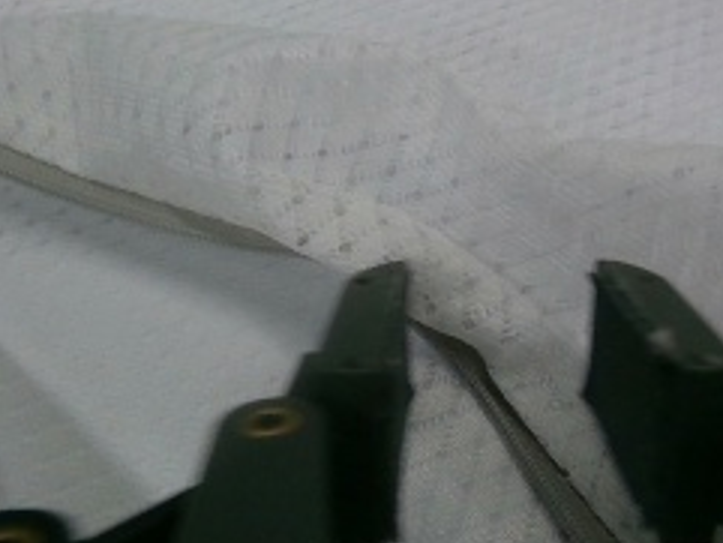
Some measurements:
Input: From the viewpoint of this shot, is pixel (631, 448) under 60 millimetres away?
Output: No.
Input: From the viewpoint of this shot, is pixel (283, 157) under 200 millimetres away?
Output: Yes.
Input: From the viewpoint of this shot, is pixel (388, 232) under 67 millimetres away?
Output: No.
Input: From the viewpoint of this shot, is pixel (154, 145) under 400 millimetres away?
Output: Yes.
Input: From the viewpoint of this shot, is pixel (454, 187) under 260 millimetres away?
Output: Yes.
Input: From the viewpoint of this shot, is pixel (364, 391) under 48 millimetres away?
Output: No.
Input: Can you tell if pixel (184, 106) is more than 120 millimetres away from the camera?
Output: Yes.
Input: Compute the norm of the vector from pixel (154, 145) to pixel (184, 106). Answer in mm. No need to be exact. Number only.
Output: 13
